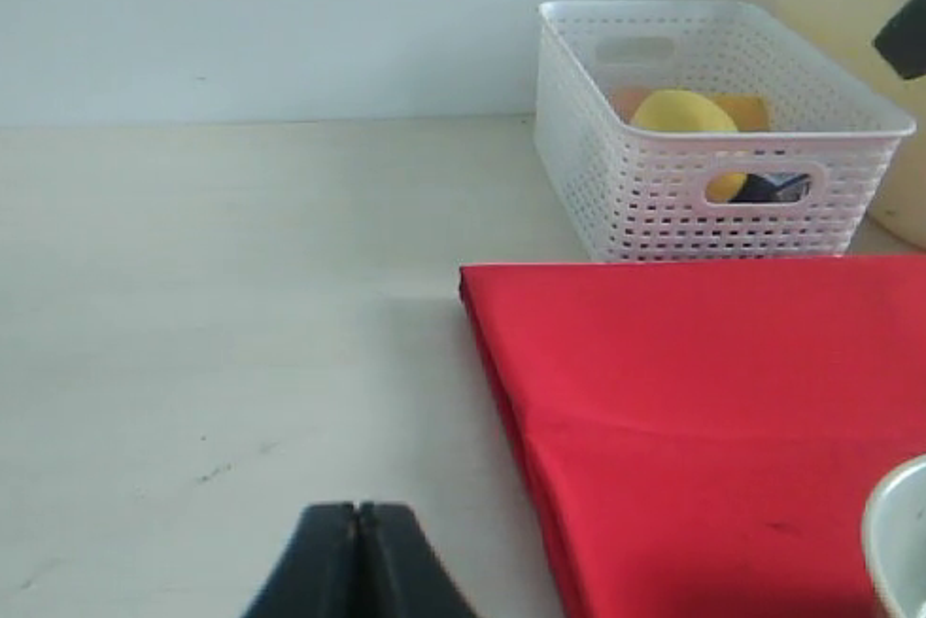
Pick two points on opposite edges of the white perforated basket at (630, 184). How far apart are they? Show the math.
True size ≈ 22.7 cm
Edge pixels: (535, 130), (911, 130)
Apparent size = 911 - 535 = 376 px
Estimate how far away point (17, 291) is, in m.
0.49
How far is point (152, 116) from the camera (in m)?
0.67
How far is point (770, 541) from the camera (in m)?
0.34
